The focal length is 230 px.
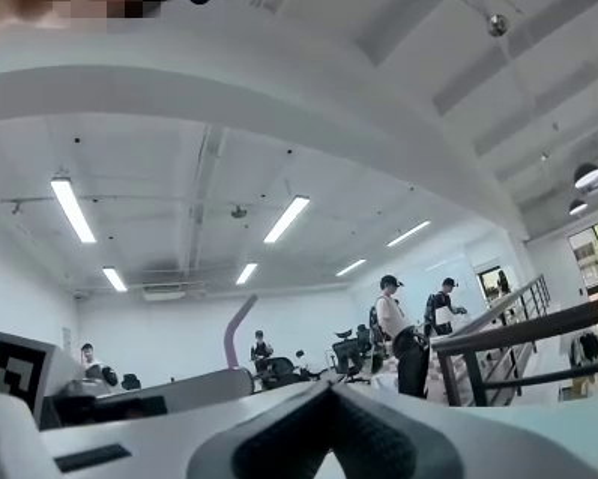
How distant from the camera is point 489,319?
4.102ft

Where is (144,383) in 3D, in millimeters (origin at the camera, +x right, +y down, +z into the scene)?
(-3665, 3099, 4142)

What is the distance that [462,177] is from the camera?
2.09 meters

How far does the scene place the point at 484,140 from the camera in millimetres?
3223

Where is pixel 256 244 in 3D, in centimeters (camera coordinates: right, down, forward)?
(-103.4, 9.9, 550.5)

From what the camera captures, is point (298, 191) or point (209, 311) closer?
point (298, 191)

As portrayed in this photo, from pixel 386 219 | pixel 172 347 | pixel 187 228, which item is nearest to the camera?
pixel 187 228

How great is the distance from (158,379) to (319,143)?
5.85 m

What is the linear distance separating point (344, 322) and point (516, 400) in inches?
194.83

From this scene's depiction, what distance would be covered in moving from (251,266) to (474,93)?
193.35 inches

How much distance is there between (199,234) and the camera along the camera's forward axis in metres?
4.26

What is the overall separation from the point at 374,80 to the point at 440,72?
1.31m

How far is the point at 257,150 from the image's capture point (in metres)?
3.11

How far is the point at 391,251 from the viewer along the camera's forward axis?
5.81 metres

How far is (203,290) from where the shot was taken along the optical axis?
5366 mm

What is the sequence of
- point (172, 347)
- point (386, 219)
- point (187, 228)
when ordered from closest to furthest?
point (187, 228) → point (172, 347) → point (386, 219)

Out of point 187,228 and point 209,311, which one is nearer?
point 187,228

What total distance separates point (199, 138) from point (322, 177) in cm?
207.4

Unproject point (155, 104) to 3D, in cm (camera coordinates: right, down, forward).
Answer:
(-59.0, -55.6, 81.5)

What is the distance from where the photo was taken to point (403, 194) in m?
4.71

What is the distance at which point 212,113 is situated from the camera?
0.93 meters

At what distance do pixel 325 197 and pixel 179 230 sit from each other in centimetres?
276.9
